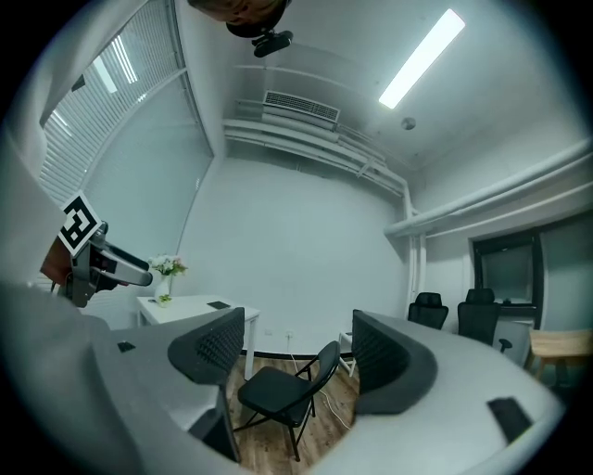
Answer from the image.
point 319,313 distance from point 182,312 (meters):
1.52
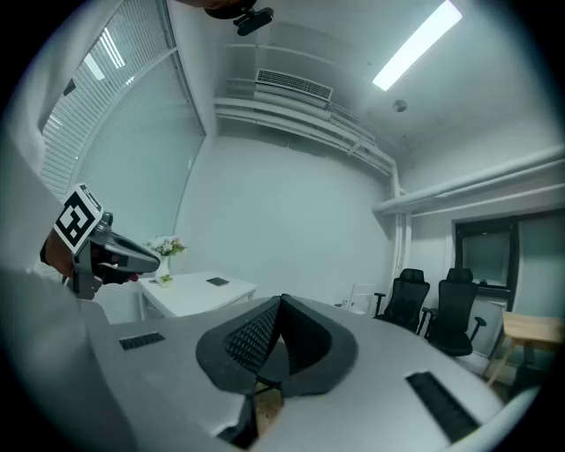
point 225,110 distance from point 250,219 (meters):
1.51
